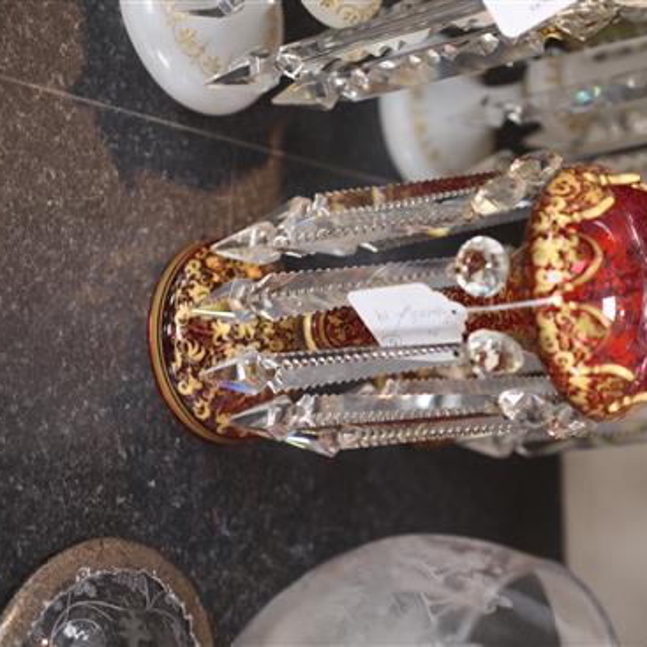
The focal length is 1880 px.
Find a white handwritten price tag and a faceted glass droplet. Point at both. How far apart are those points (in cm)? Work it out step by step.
White handwritten price tag: at (409, 314), depth ≈ 75.5 cm
Faceted glass droplet: at (482, 267), depth ≈ 72.4 cm
Offset in the image plane ≈ 3.3 cm
Depth offset = 75.5 − 72.4 = 3.1 cm
Straight-line distance = √(offset in the image plane² + depth offset²) = √(3.3² + 3.1²) = 4.5 cm
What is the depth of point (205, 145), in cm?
88.9
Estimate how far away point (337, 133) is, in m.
0.983
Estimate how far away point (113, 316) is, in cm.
82.7
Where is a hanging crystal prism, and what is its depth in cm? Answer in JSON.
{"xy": [392, 215], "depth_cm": 77.8}
